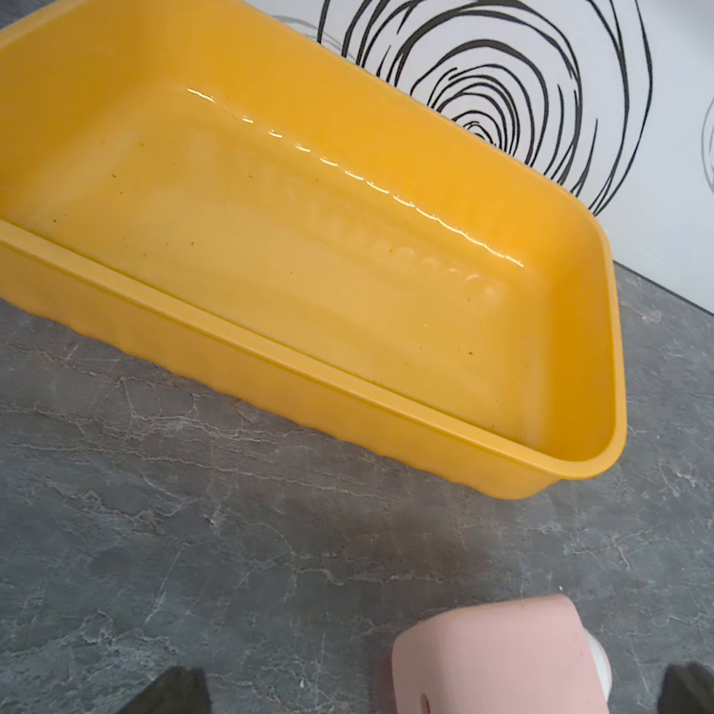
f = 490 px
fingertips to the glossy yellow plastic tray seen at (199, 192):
325 millimeters
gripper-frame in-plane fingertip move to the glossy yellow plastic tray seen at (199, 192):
left: 151 millimeters, up: 61 millimeters
